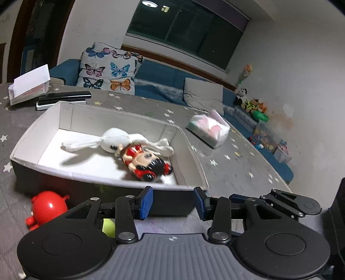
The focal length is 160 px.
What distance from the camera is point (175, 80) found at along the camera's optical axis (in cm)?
197.9

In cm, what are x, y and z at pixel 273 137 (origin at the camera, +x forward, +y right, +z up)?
(174.9, 125.5, 18.3)

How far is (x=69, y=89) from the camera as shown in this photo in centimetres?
47.3

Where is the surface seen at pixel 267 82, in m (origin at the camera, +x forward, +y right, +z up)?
(2.060, 1.489, 1.100)

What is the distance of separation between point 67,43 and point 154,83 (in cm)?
128.8

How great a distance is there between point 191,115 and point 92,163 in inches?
19.85

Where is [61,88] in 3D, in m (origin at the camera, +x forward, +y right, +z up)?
(0.462, -0.424, 0.241)

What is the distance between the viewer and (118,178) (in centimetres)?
26.7

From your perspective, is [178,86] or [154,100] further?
[178,86]

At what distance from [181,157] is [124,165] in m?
0.12

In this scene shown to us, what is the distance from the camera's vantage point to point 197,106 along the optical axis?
1995mm

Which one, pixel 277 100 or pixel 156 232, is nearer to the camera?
pixel 156 232

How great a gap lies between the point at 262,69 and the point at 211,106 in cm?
124.6

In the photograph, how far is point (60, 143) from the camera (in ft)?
0.88

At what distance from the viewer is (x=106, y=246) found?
0.05 meters

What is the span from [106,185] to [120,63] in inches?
64.17

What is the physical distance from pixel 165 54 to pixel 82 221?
2.66 m

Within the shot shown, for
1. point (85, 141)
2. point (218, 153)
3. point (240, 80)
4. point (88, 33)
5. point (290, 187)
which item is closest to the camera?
point (85, 141)

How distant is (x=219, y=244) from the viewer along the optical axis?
5.8cm

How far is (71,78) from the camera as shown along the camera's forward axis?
1102mm

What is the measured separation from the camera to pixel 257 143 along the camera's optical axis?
1799 mm

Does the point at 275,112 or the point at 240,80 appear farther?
the point at 240,80

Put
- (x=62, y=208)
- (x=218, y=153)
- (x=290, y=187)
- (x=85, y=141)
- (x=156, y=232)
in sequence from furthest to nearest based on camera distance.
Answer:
(x=290, y=187)
(x=218, y=153)
(x=85, y=141)
(x=156, y=232)
(x=62, y=208)
